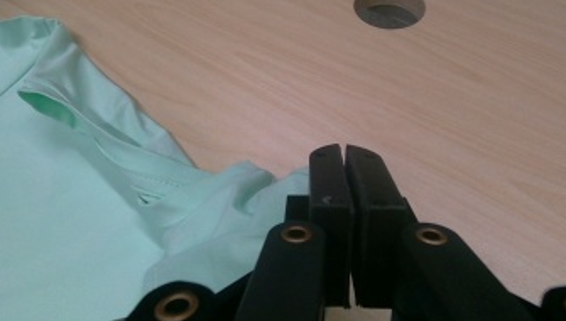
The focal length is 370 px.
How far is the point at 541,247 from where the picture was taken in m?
0.158

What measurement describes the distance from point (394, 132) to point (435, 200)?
0.140ft

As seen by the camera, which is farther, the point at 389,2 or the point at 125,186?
the point at 389,2

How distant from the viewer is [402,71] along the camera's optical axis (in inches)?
8.56

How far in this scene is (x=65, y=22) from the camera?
0.273m

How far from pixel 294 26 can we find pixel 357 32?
1.68 inches

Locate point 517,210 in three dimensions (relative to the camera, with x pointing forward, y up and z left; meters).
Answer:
(0.168, -0.024, -0.111)

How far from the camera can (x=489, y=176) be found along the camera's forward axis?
0.177 meters

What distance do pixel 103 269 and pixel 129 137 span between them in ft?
0.243

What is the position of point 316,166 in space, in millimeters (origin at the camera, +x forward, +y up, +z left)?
(94, -1, -9)

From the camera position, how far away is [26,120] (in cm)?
22.7

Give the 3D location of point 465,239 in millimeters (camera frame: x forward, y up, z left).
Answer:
(164, -36, -83)

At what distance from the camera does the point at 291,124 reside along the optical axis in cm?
20.6

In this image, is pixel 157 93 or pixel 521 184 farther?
pixel 157 93

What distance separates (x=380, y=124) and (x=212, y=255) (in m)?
0.113

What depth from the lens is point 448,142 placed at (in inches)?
7.47

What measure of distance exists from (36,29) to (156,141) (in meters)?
0.138

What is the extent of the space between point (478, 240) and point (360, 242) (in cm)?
11.4

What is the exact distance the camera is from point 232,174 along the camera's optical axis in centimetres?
18.4

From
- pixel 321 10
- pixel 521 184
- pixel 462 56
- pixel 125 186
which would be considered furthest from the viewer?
pixel 321 10

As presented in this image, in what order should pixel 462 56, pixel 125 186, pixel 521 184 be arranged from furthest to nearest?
1. pixel 462 56
2. pixel 125 186
3. pixel 521 184

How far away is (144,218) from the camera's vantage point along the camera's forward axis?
185 mm

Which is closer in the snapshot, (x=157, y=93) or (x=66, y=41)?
(x=157, y=93)
